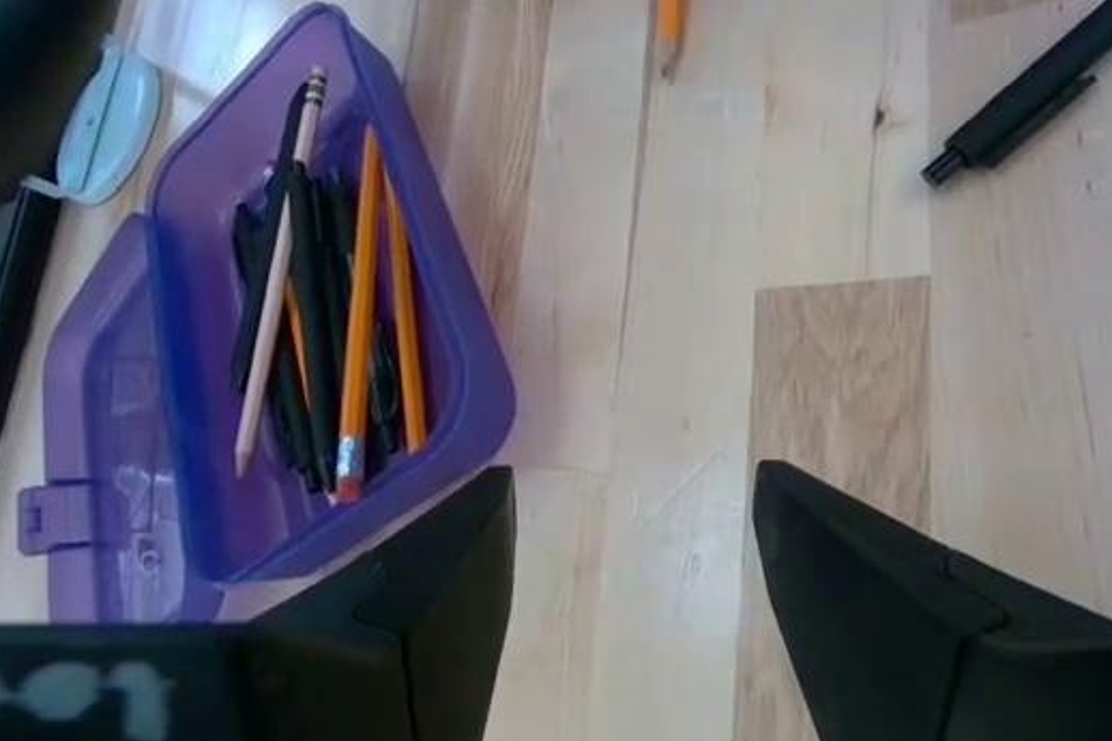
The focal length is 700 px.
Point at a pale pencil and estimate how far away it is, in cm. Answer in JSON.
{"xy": [269, 323], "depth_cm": 29.4}
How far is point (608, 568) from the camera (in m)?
0.212
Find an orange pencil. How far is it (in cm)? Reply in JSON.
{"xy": [346, 465], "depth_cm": 21.3}
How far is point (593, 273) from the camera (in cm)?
23.8
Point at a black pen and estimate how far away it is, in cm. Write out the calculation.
Location: (1052, 82)
Endpoints: (1039, 61), (1073, 99)
Size in pixels = √((1073 − 1039)² + (99 − 61)²) = 51 px
Real size ≈ 1.3 cm
Depth = focal length × real size ÷ size in pixels = 700 × 1.3 ÷ 51 = 17.8 cm
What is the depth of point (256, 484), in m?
0.286
